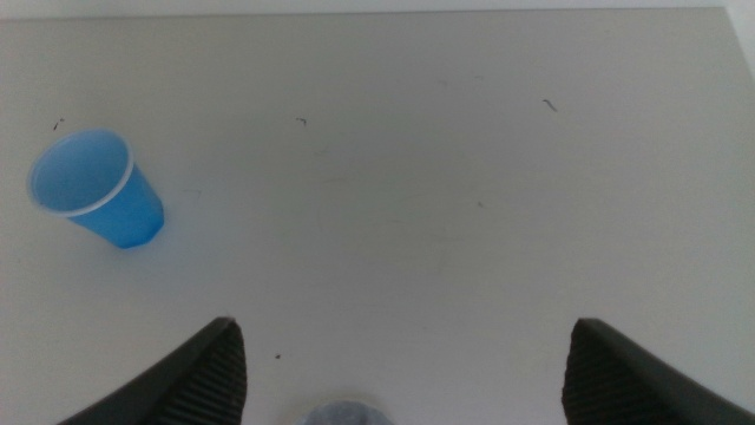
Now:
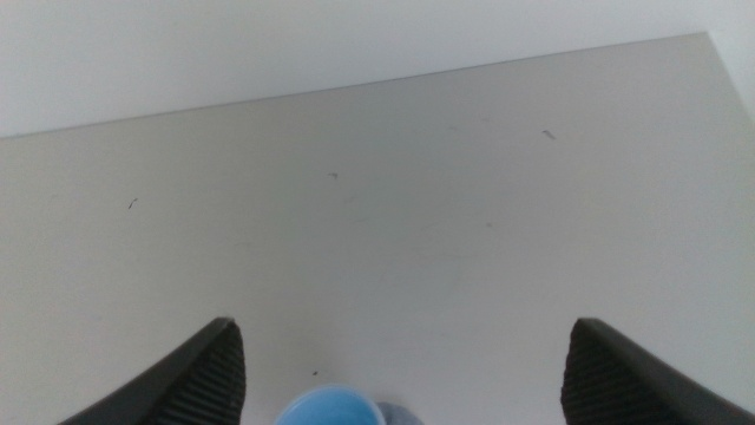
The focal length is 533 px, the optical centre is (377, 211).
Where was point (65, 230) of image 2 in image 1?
out of view
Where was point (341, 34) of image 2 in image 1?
out of view
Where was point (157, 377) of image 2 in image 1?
on the gripper
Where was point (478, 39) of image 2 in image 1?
out of view
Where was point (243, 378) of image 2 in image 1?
on the gripper
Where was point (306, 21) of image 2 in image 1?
out of view
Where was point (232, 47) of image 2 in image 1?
out of view
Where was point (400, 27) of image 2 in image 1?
out of view
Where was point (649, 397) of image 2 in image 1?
on the gripper
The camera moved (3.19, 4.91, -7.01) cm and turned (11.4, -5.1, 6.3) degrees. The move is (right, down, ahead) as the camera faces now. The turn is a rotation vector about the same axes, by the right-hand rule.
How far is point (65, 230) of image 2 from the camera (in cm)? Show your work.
Same point in image 1: out of view, so can't triangulate
Depth by eye ≈ 53.6 cm
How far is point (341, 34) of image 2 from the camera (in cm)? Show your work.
Same point in image 1: out of view, so can't triangulate
Depth by eye ≈ 55.3 cm
